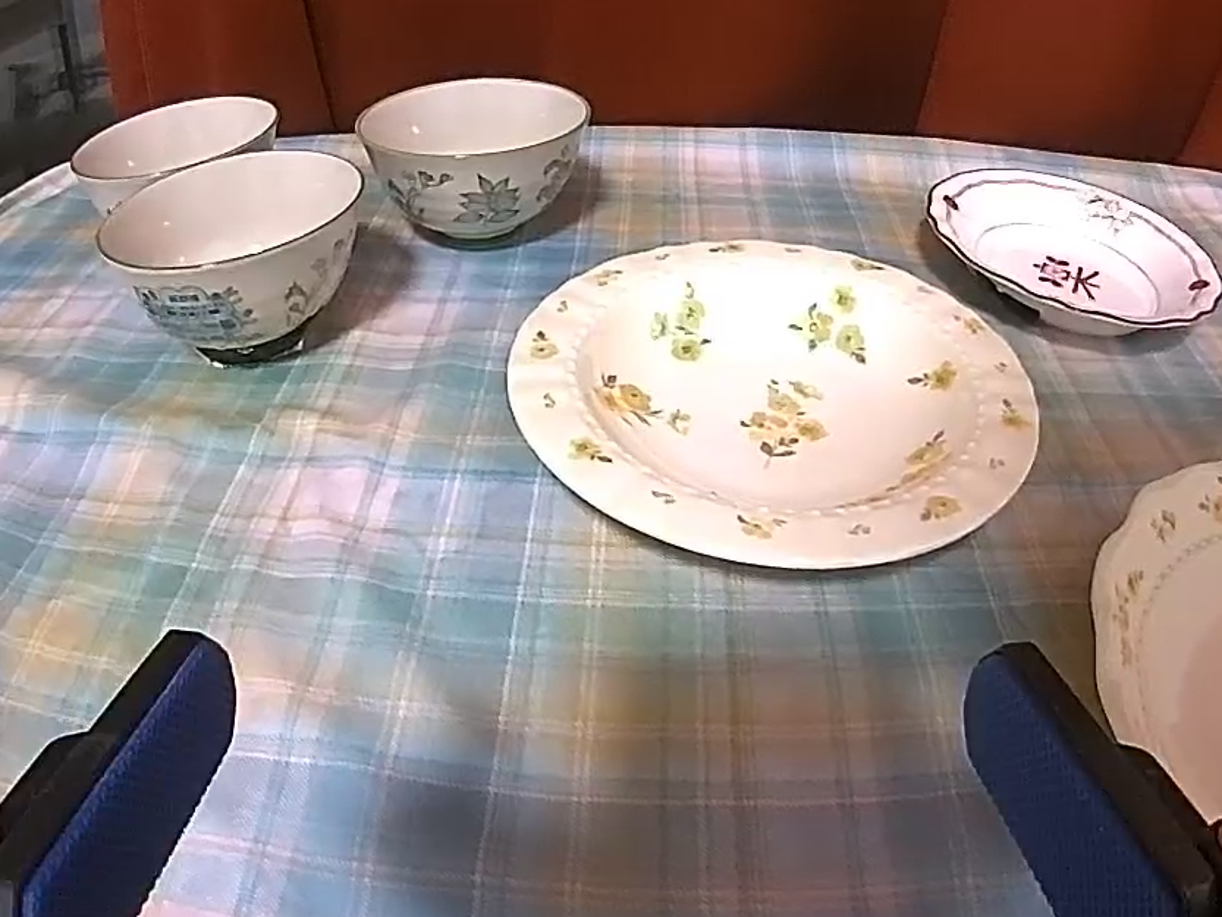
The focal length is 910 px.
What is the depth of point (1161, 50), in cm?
54.5
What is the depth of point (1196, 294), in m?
0.409
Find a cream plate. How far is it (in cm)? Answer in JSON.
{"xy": [785, 407], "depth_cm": 36.5}
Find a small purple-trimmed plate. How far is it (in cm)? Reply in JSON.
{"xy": [1095, 261], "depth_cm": 47.3}
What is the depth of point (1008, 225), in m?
0.498
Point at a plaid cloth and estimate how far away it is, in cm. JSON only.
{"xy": [597, 876], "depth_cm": 21.4}
